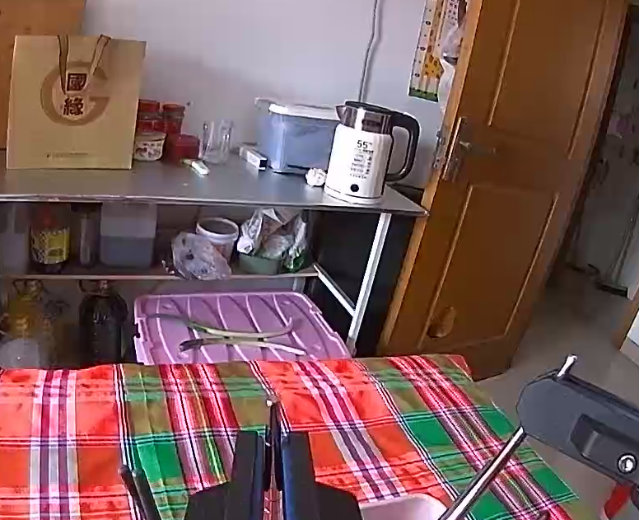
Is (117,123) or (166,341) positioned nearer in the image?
(117,123)

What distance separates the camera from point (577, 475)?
1.602 m

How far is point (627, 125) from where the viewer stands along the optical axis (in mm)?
3123

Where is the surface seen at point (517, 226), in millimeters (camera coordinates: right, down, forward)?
(671, -125, 1625)

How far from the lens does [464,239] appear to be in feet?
4.900

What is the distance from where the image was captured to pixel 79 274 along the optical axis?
129.2 cm

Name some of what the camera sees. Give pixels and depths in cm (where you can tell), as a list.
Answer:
- white electric kettle (364, 155): 119.5 cm
- tan paper bag (75, 101): 102.0 cm
- silver rod (471, 493)

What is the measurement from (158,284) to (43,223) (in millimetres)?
389

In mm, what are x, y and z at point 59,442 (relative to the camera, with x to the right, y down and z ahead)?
(-233, 161, 391)

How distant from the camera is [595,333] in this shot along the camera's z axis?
2.758 meters

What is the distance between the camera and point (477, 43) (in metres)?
1.192

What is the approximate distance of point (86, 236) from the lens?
1.308m

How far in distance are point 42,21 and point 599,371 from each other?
9.174 ft

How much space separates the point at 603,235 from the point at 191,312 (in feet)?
10.719

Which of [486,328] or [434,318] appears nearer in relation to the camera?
[434,318]

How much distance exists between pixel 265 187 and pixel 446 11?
99.7cm

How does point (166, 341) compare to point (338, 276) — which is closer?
point (166, 341)

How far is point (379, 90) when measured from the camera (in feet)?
5.391
